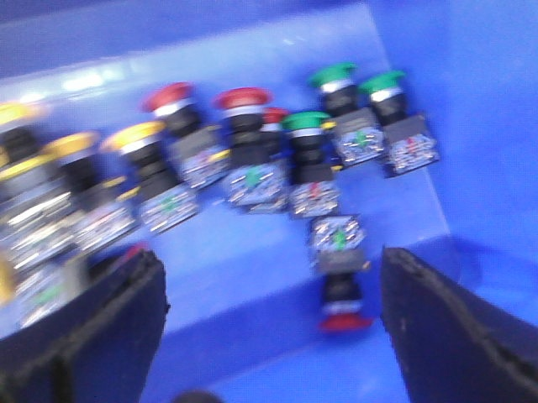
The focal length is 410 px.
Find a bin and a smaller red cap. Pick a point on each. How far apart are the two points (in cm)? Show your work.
Bin: at (244, 340), depth ≈ 29.8 cm
Smaller red cap: at (176, 91), depth ≈ 29.3 cm
Gap in the image plane ≈ 18.4 cm
Depth gap = 29.8 - 29.3 = 0.5 cm
Total distance = sqrt(gap in the image plane^2 + depth gap^2) = sqrt(18.4^2 + 0.5^2) = 18.4 cm
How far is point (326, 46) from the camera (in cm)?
34.7
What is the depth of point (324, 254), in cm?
28.9
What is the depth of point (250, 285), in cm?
30.7
